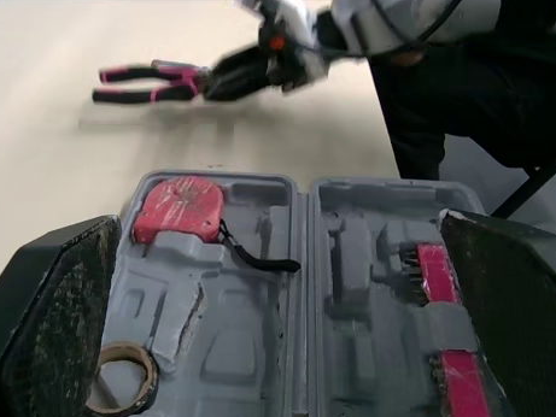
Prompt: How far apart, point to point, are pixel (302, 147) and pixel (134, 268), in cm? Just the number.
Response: 18.0

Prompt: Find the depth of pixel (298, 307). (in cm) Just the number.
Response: 26.9

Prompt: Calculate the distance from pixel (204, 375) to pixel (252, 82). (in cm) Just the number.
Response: 25.6

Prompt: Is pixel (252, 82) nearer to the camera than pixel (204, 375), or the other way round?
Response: pixel (204, 375)

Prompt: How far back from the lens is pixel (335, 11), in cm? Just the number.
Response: 37.9

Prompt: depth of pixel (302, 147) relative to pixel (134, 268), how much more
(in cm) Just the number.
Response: 11.2

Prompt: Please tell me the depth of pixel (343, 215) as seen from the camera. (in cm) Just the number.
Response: 33.7

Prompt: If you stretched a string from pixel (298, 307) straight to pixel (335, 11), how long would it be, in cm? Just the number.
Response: 24.2

